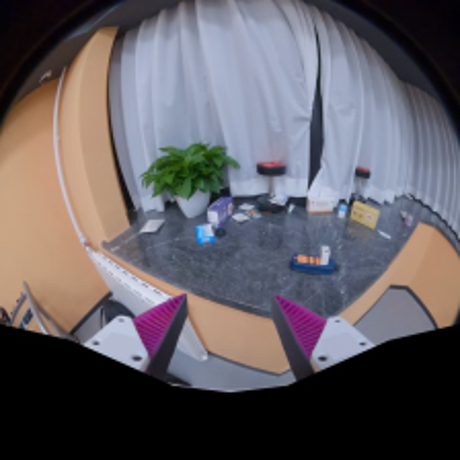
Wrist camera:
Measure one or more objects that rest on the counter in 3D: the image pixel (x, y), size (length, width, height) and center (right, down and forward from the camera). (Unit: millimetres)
blue tray: [302, 267]; [170, 34, 37]; [294, 135, 585] mm

